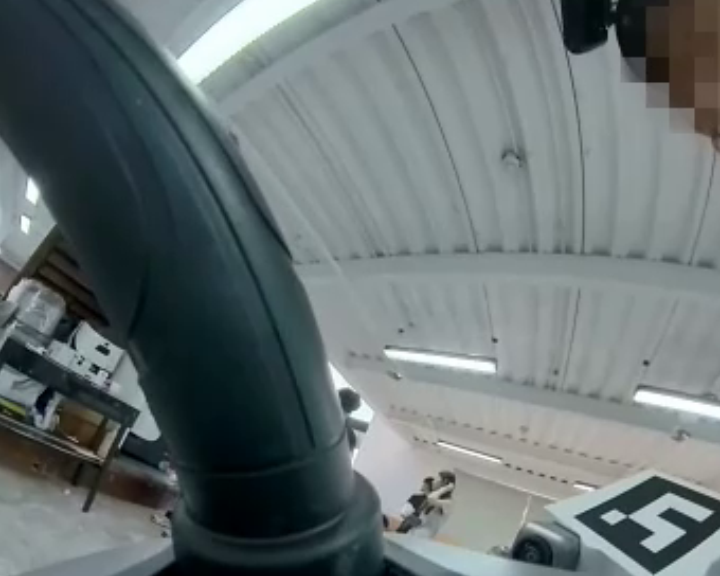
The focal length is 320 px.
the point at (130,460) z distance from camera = 224 cm
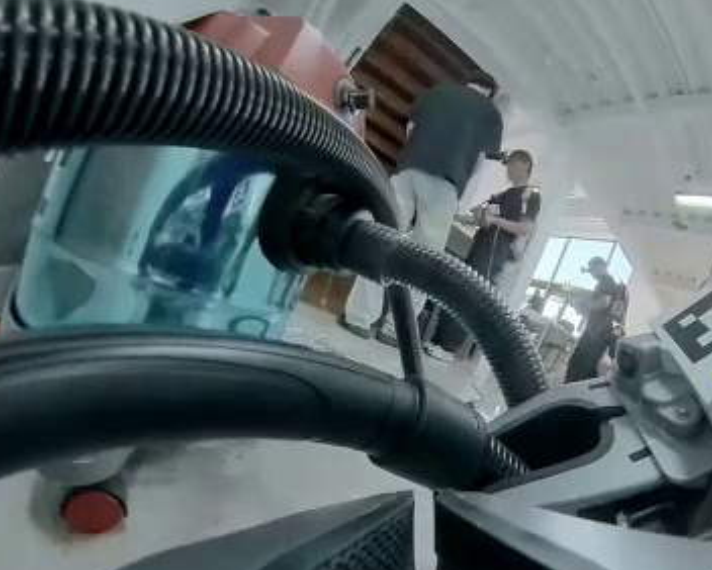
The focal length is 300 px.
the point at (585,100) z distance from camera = 238 cm
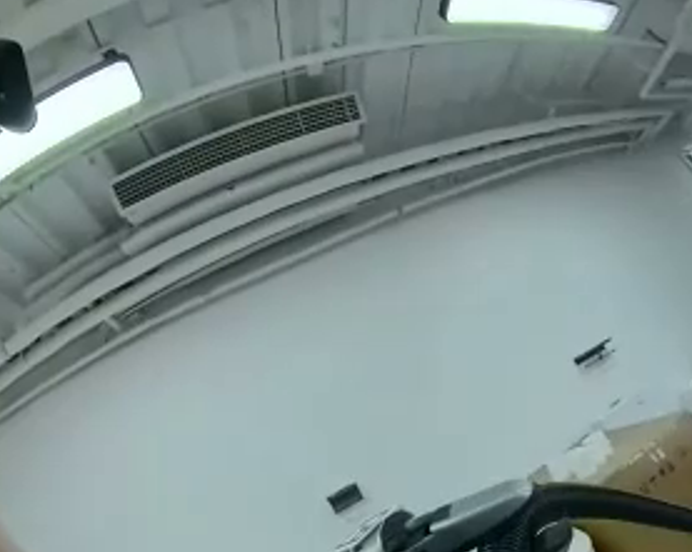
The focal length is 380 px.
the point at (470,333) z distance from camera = 221 cm
